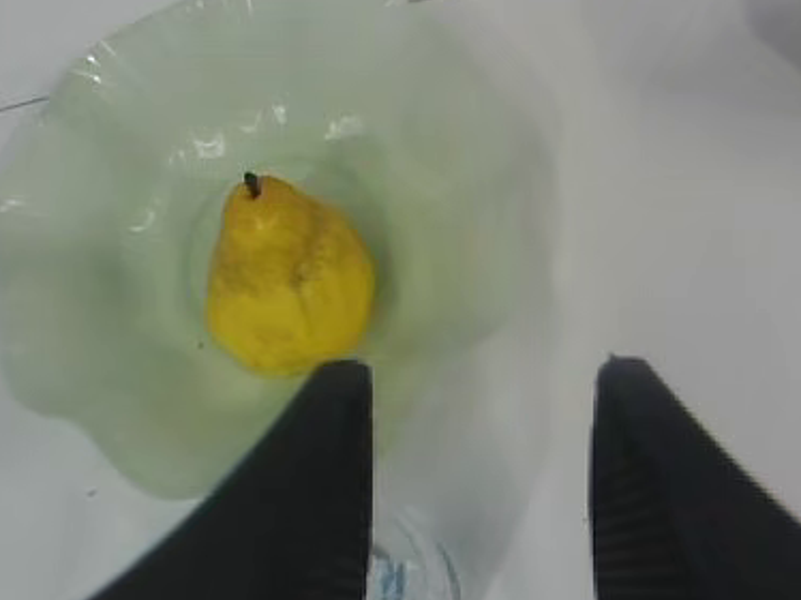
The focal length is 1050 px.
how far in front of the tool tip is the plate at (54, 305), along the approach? 27.2 centimetres or so.
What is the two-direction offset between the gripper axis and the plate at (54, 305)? The gripper should go 16.7 centimetres left and 13.3 centimetres down.
